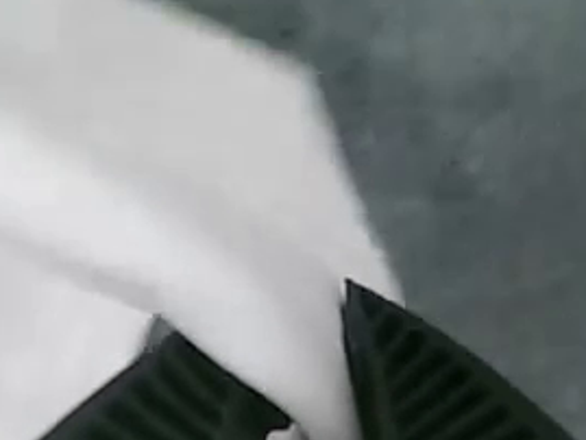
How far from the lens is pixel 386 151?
9.36 inches

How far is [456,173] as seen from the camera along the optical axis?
0.24m

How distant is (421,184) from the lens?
242mm

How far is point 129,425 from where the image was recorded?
0.340ft

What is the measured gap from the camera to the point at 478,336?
255 mm

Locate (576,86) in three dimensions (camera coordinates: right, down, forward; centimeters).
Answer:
(7.4, -3.5, 25.1)

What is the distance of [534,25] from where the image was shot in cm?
24.4

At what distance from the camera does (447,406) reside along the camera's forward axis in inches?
4.24

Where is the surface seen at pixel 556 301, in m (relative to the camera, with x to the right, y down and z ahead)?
(0.071, 0.022, 0.261)

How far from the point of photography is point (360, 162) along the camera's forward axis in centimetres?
23.6

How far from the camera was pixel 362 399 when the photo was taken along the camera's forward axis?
0.12 metres

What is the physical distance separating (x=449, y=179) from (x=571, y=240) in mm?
41

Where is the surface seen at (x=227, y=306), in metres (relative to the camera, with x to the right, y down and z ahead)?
(-0.008, 0.010, 0.120)
